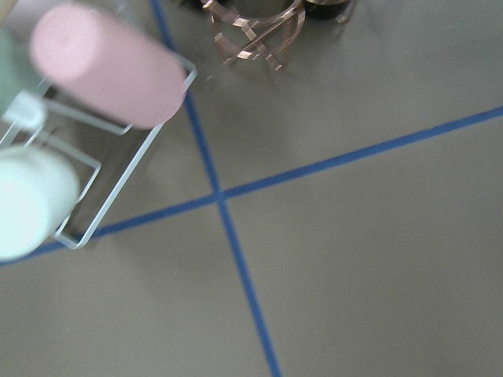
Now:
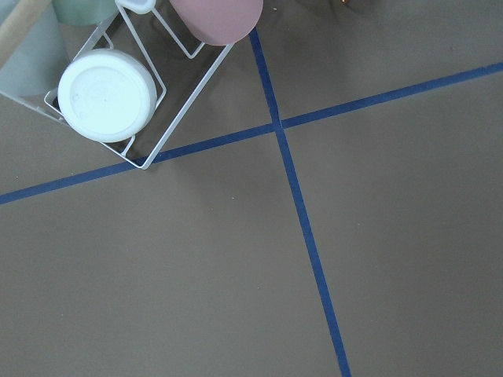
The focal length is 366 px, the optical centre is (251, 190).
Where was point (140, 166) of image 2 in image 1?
[76, 244]
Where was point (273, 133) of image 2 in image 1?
[215, 204]
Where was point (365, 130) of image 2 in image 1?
[308, 198]
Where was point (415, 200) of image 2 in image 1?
[361, 269]
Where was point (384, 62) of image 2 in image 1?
[325, 127]
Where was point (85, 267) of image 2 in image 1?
[23, 352]
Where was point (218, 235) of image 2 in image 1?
[160, 313]
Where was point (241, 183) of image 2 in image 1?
[183, 258]
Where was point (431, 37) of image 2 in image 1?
[372, 100]
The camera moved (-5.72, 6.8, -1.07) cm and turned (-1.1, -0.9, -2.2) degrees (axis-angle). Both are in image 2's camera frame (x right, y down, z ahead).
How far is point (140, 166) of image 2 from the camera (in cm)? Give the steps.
Same point in image 1: (76, 244)
Lens distortion: small
Corrected for the turn = (76, 244) rotated by (1.1, 0.9, 2.2) degrees = (82, 230)
Disparity in y = 230 - 166 = 64 px
Pixels from centre = 230 - 190 = 40 px
Depth = (focal length * move down - pixels from centre * move ahead) / disparity = (366 * 6.8 - 40 * (-1.07)) / 64 = (2488.8 - (-42.8)) / 64 = 2531.6 / 64 = 39.6 cm
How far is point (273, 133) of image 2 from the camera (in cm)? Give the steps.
Same point in image 1: (215, 204)
Lens distortion: small
Corrected for the turn = (215, 204) rotated by (1.1, 0.9, 2.2) degrees = (220, 196)
Disparity in y = 196 - 133 = 63 px
Pixels from centre = 196 - 190 = 6 px
Depth = (focal length * move down - pixels from centre * move ahead) / disparity = (366 * 6.8 - 6 * (-1.07)) / 63 = (2488.8 - (-6.42)) / 63 = 2495.22 / 63 = 39.6 cm
